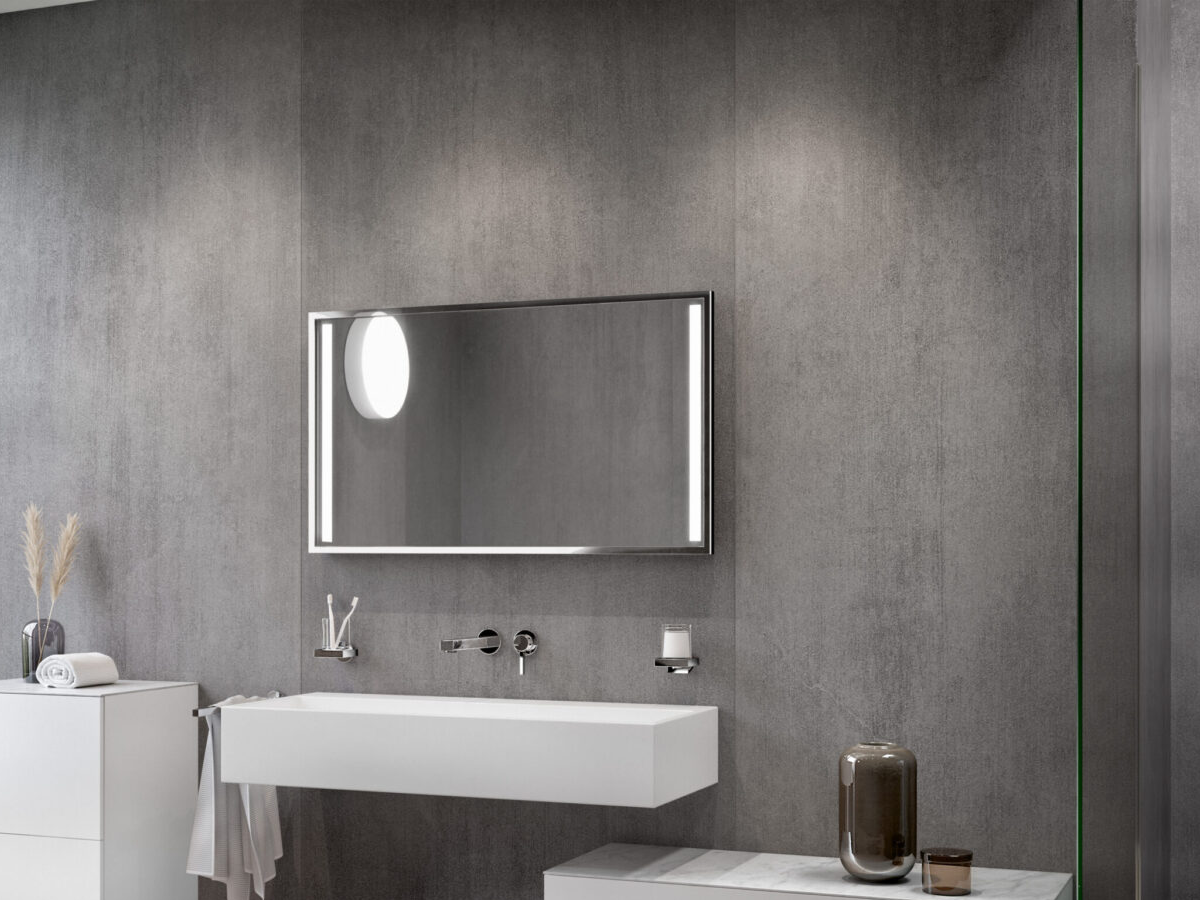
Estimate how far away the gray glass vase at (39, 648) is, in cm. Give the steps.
Edge pixels: (34, 620), (34, 682)
Actual span ≈ 18.6 cm
Span in the image = 682 - 620 = 62 px
Focal length ≈ 1540 px
Depth = focal length · actual span / span in the image = 1540 · 18.6 / 62 = 462.0 cm
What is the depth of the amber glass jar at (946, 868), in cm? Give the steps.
Edge pixels: (922, 870), (971, 870)
Actual span ≈ 11.1 cm
Span in the image = 971 - 922 = 49 px
Depth = focal length · actual span / span in the image = 1540 · 11.1 / 49 = 348.9 cm
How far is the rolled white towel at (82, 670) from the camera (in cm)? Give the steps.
Edge pixels: (35, 673), (116, 667)
Actual span ≈ 23.2 cm
Span in the image = √((116 - 35)² + (673 - 667)²) = 81 px
Depth = focal length · actual span / span in the image = 1540 · 23.2 / 81 = 441.1 cm
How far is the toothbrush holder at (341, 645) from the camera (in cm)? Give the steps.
Edge pixels: (313, 653), (358, 653)
Actual span ≈ 12.8 cm
Span in the image = 358 - 313 = 45 px
Depth = focal length · actual span / span in the image = 1540 · 12.8 / 45 = 438.0 cm
